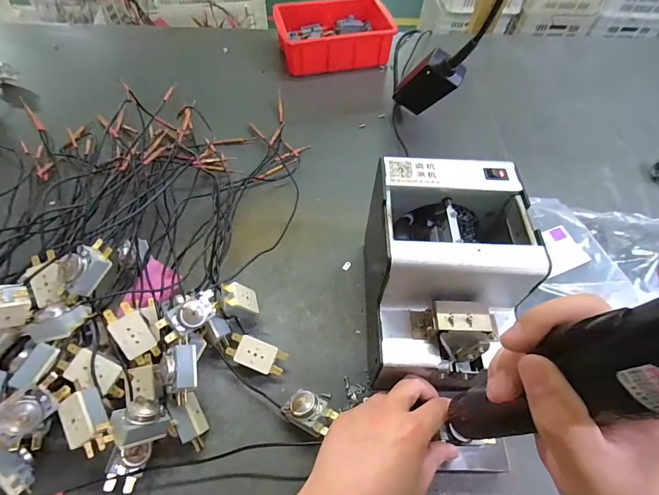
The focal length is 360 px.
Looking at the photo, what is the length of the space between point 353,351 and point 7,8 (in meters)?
1.50

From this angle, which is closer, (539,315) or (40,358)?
(539,315)

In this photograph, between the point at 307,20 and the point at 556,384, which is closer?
the point at 556,384

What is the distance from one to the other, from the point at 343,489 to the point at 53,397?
239mm

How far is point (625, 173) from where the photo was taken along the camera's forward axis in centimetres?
54.0

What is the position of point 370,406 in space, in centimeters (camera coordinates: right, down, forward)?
(3.3, 12.8, 29.0)

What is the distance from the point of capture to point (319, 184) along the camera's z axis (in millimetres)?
515

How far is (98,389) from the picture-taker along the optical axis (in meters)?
0.30

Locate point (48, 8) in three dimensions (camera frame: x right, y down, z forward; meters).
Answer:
(-1.245, -1.056, 1.639)

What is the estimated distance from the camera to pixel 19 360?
0.29 meters

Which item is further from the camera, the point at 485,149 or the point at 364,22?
the point at 364,22

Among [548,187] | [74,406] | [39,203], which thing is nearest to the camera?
[74,406]

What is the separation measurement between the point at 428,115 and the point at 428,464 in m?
0.52

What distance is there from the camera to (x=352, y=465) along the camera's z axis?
250 millimetres

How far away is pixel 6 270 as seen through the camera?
376 mm

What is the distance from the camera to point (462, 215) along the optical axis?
368 mm

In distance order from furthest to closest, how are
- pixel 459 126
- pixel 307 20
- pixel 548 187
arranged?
pixel 307 20 → pixel 459 126 → pixel 548 187

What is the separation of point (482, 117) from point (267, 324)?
0.48 meters

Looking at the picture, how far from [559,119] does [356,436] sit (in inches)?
23.61

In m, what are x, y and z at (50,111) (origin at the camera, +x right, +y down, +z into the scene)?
(-0.461, -0.224, 0.606)

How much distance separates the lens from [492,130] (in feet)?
1.92

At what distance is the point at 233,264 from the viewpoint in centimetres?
44.0

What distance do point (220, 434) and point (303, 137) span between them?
1.379 ft
